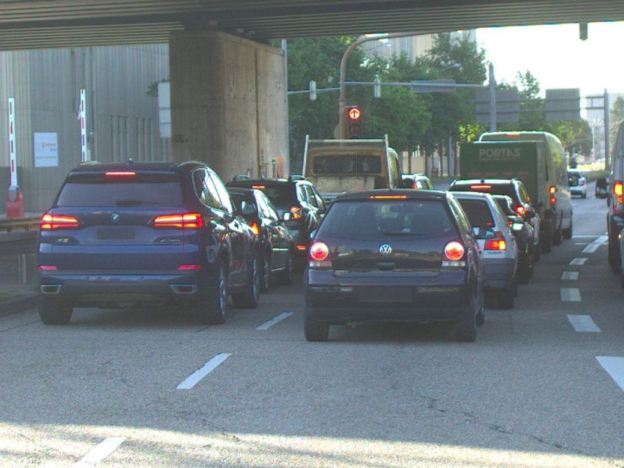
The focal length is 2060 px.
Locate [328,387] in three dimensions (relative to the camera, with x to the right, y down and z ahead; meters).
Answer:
(0.12, 1.12, 15.05)

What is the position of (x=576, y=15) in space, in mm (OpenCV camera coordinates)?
(6297, -5162, 49365)

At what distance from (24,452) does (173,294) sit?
10.00 m

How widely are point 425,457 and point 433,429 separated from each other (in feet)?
4.06

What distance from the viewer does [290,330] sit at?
20.3 m

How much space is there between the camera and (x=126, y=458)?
437 inches

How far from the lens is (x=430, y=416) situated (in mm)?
13171

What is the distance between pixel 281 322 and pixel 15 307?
3557mm

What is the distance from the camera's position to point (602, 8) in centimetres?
4718

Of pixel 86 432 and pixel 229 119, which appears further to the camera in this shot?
pixel 229 119

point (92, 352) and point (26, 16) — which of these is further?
point (26, 16)

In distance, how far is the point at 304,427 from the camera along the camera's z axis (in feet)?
41.4

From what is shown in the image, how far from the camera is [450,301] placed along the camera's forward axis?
747 inches

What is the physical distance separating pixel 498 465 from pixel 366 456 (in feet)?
2.41

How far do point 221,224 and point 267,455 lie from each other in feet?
32.9

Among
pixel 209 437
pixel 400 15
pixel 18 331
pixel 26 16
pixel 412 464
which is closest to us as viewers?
pixel 412 464

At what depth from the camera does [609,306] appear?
970 inches

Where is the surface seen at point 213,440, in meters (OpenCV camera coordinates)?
(-0.58, 1.20, 12.03)

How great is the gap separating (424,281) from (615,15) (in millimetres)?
31859

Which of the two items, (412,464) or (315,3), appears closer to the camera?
(412,464)

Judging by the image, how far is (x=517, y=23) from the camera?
50675mm

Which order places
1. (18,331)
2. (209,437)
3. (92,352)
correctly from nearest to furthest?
(209,437), (92,352), (18,331)

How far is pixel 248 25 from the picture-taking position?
4864cm
